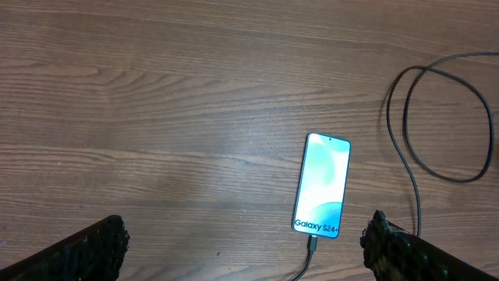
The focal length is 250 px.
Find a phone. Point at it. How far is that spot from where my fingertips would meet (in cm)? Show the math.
Where the fingertips would meet: at (247, 230), depth ~ 9.5 cm
Phone: at (321, 186), depth ~ 40.1 cm
Ahead = object depth - fingertip depth = 40.1 - 9.5 = 30.6 cm
Right of the fingertips ~ 11.4 cm
Down from the fingertips ~ 3.8 cm
Distance = sqrt(ahead**2 + right**2 + down**2) = sqrt(30.6**2 + 11.4**2 + 3.8**2) = 32.9 cm
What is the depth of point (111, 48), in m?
0.391
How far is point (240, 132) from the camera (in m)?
0.402
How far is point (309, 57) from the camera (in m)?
0.440
